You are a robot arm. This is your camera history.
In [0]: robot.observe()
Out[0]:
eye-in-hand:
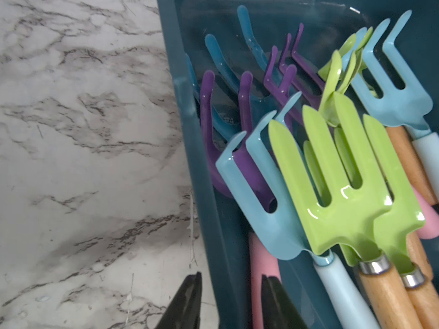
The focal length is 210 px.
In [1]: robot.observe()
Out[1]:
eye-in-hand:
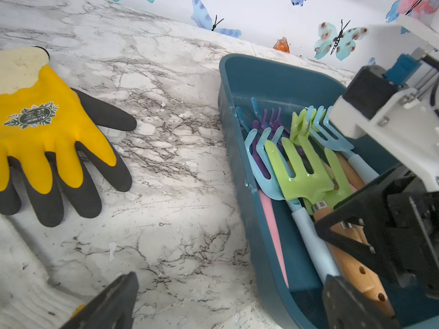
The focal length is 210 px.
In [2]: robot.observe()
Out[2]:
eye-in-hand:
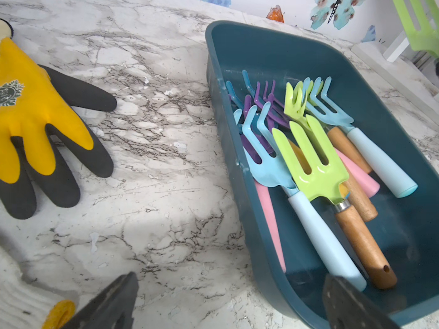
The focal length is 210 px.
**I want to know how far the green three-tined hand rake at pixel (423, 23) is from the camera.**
25.8 centimeters.

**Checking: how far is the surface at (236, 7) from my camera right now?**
52.2 centimeters.

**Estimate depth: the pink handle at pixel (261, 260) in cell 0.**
13.1 centimeters.

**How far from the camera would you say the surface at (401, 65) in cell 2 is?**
55.6 centimeters.

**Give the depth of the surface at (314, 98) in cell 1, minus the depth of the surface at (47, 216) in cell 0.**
26.1 centimeters.

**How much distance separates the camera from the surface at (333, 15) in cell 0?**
20.0 centimeters.

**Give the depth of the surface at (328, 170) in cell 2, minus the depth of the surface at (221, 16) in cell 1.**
-29.2 centimeters.

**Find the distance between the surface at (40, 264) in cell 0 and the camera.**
12.6 centimeters.

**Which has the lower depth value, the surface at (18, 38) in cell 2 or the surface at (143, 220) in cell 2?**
The surface at (143, 220) in cell 2.

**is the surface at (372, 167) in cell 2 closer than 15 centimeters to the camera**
No.

